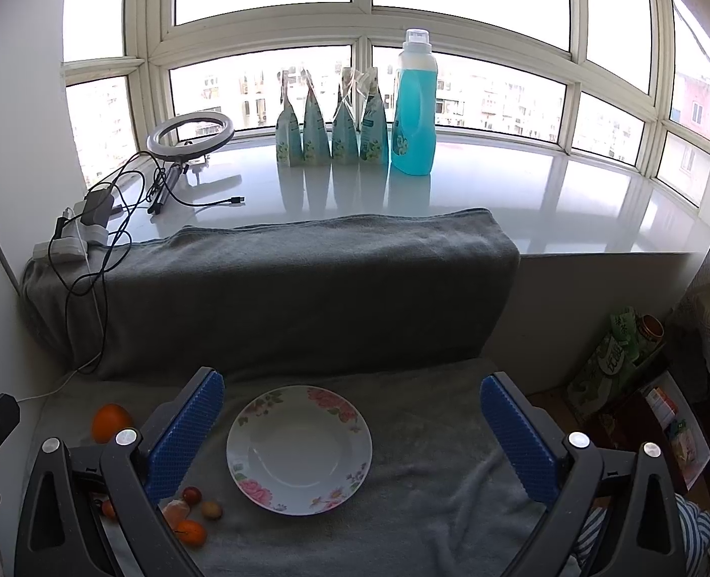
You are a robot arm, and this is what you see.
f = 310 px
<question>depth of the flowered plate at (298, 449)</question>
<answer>352 mm.</answer>
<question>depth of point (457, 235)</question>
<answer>399 mm.</answer>
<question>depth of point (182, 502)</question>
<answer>272 mm.</answer>
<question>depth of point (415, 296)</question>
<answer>395 mm.</answer>
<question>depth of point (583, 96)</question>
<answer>900 mm.</answer>
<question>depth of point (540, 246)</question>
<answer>403 mm.</answer>
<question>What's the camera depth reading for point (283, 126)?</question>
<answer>Roughly 610 mm from the viewpoint.</answer>
